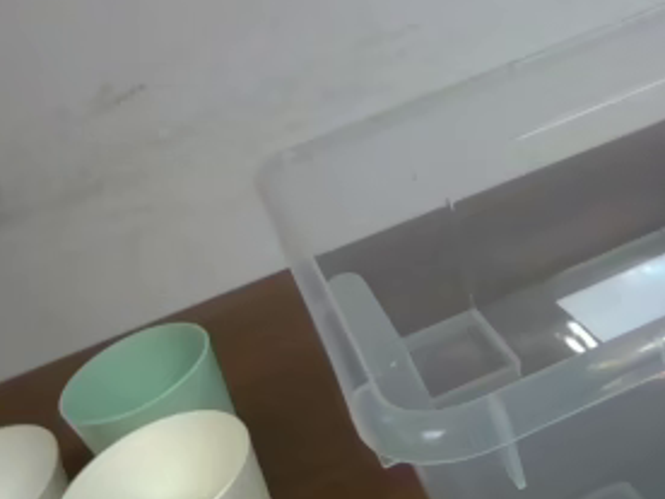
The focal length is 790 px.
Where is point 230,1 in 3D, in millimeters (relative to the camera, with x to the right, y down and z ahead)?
(-70, -173, 567)

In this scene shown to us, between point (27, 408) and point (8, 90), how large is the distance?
0.225 meters

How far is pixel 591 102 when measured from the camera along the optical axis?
1.403ft

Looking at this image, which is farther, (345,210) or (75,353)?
(75,353)

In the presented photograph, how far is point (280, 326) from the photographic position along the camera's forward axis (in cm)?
55.6

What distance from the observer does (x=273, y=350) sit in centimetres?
52.7

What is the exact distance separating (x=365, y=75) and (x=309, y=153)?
217mm

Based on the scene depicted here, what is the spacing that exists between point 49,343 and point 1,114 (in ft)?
0.586

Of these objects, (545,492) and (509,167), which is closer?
(545,492)

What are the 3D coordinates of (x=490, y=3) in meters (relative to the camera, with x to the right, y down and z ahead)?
(0.120, -0.185, 0.597)

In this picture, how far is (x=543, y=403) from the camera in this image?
0.587 ft

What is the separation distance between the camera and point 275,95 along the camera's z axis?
23.38 inches

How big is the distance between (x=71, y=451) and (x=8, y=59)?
0.268 meters

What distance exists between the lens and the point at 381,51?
1.956 ft

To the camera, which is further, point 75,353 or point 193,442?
point 75,353

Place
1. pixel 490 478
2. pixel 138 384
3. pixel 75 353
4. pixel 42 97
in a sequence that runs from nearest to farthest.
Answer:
pixel 490 478 → pixel 138 384 → pixel 42 97 → pixel 75 353

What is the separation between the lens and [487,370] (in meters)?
0.415

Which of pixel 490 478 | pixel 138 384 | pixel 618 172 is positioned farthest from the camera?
pixel 618 172

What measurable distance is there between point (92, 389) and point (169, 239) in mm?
234

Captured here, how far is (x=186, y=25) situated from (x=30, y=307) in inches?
9.64

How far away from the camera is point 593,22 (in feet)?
2.018

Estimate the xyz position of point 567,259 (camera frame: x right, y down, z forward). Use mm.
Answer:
(141, 6, 461)

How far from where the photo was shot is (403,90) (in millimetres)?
608
